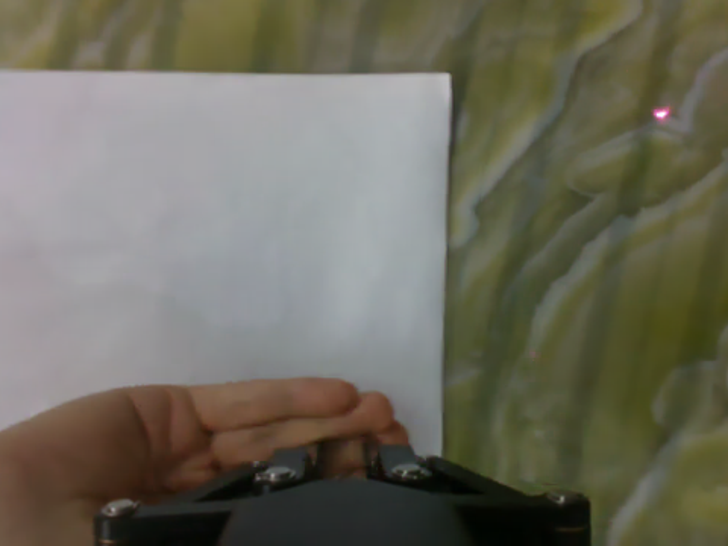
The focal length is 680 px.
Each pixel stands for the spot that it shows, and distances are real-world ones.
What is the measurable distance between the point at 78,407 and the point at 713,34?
0.893 feet

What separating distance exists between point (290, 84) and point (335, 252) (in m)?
0.070

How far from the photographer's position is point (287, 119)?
0.909 ft

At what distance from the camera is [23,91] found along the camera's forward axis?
0.275 m

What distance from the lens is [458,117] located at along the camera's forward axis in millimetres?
279

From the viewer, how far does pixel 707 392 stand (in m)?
0.287

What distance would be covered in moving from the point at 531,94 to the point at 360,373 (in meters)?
0.134

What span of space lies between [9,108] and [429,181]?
17.2 cm

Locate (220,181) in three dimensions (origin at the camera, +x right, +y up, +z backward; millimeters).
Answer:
(-58, 37, -278)

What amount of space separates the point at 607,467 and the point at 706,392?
5.1cm

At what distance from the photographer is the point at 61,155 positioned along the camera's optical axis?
27.7 centimetres

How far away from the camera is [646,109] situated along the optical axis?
0.918 ft

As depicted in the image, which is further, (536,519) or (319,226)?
(319,226)

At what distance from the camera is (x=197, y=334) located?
0.282 meters

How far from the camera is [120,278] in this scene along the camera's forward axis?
0.920 ft

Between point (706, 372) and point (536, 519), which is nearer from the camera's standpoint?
point (536, 519)

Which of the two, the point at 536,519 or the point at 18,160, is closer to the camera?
the point at 536,519

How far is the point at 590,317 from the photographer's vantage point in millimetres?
284

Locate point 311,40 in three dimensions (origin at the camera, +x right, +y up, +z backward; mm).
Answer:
(-21, 94, -276)

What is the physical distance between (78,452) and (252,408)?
5.3 centimetres

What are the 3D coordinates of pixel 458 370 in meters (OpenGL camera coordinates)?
(0.039, -0.041, -0.285)
